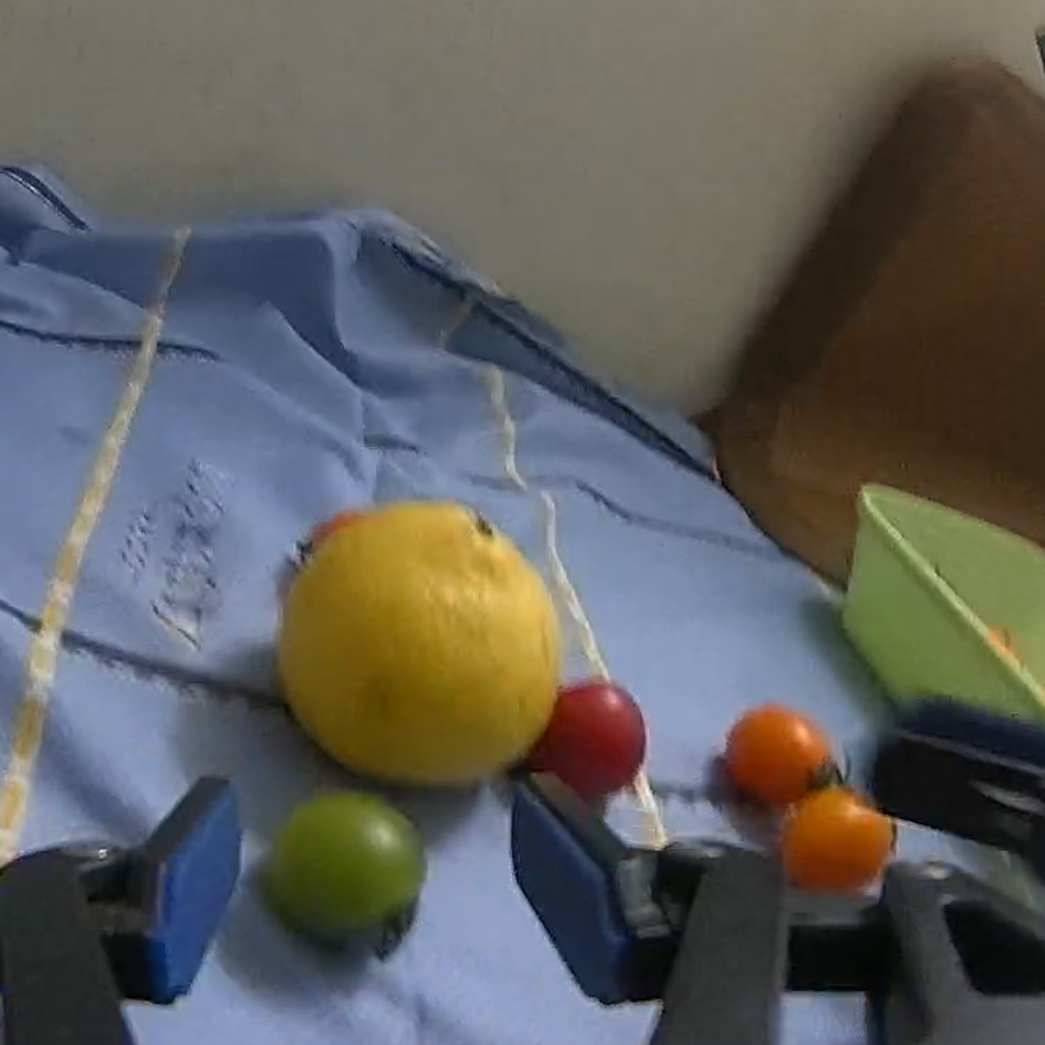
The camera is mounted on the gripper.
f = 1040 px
(1) If you covered the left half of this photo with your hand, would most of the brown cushion at (965, 329) still be visible?
[1] no [2] yes
Solution: 2
(2) If this shot were printed on clear film and looked at from the front, would the small green fruit at (343, 861) appear on the left or right of the red tomato at (593, 736)?
[1] left [2] right
Solution: 1
(3) If a wiper moved leftward across the whole photo, which would it pass later, the red tomato at (593, 736) or the small green fruit at (343, 861)?
[1] the small green fruit [2] the red tomato
Solution: 1
